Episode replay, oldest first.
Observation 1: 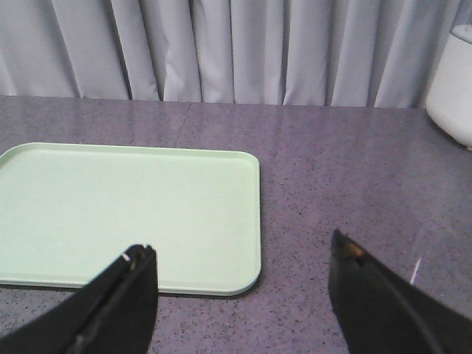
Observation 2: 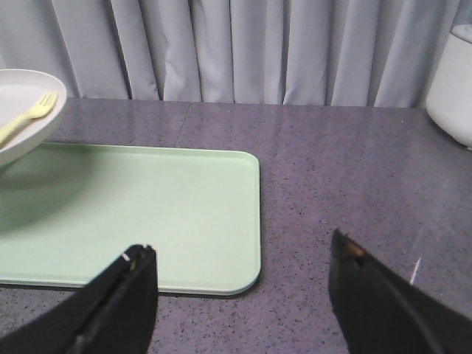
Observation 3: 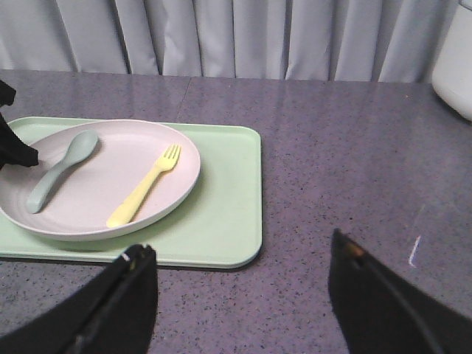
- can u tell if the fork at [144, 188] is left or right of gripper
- left
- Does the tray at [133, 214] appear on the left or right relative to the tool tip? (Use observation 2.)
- left
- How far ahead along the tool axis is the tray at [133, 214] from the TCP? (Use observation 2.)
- around 28.9 cm
